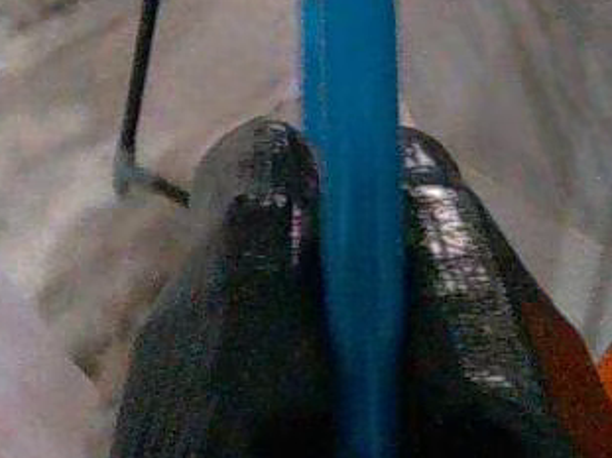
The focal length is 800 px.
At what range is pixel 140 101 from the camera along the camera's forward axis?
2.834ft

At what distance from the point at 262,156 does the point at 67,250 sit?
80.7 cm

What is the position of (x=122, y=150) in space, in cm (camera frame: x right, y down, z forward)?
(-20.6, -8.9, 88.5)

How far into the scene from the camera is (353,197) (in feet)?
0.219

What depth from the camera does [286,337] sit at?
0.061m

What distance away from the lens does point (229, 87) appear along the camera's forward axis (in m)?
0.939

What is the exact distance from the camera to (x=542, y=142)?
961 mm

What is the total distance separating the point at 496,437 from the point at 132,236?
32.51 inches

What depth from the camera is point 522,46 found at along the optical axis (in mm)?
1031

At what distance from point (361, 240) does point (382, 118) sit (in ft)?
0.035

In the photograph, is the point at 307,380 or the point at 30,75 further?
the point at 30,75

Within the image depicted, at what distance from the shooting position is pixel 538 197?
0.924m

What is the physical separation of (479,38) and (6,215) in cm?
62.4

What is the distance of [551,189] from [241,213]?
910mm

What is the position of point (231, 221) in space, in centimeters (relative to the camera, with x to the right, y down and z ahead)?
(-0.6, -0.1, 6.9)

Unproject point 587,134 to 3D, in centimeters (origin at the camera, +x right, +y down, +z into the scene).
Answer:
(34.0, -11.6, 97.3)

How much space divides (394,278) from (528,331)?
0.011 metres

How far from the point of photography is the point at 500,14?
3.462 ft

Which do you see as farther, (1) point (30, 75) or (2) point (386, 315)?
(1) point (30, 75)

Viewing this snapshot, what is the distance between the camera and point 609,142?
3.188ft
